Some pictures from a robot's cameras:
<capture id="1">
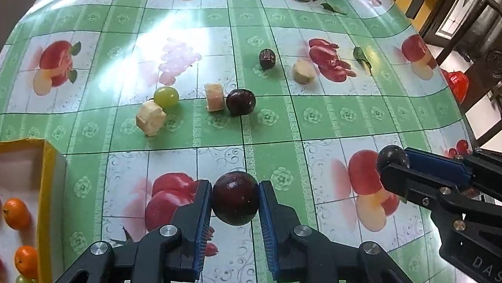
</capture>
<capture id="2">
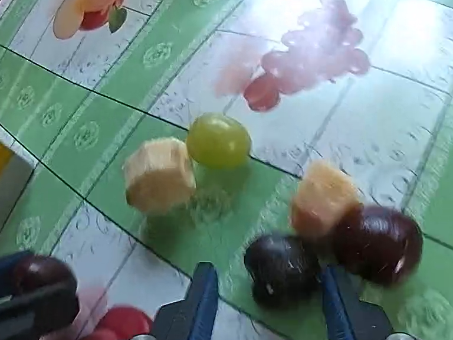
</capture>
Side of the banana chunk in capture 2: right.
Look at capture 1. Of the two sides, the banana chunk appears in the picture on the left.
